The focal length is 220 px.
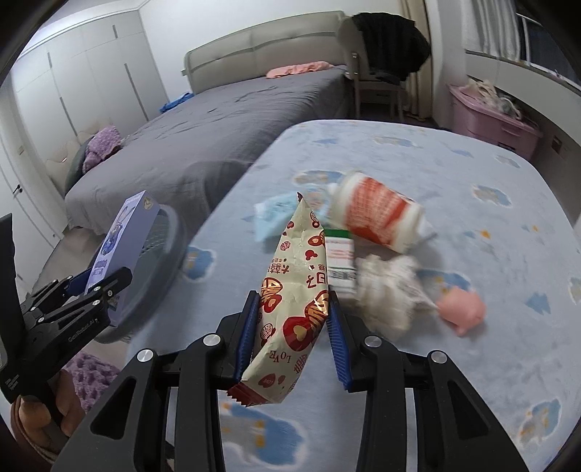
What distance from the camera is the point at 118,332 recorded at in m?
0.206

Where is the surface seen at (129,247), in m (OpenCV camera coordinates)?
(-0.160, 0.000, 0.177)

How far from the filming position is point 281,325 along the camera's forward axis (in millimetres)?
96

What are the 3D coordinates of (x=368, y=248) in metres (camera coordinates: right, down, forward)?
(0.084, 0.000, 0.236)

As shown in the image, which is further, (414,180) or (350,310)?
(414,180)

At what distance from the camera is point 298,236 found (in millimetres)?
134

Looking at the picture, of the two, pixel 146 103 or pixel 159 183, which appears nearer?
pixel 159 183

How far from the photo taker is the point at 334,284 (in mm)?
185

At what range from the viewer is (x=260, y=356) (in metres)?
0.080

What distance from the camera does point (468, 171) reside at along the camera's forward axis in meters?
0.296

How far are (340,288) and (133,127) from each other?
10.289ft

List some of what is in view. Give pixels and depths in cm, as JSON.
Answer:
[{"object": "pink toy", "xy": [462, 309], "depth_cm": 14.1}, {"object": "snack packet", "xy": [293, 287], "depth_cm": 11.2}, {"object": "blue bedspread", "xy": [472, 182], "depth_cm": 27.6}, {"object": "pale blue pack", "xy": [273, 214], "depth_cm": 26.4}]

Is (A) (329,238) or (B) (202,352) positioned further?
(A) (329,238)

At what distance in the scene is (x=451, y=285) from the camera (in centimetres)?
18.4

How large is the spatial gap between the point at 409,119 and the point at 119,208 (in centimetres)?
207.9

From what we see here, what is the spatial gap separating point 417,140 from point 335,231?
34.9cm

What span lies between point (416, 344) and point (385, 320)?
0.049 m

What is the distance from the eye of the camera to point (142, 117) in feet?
6.772
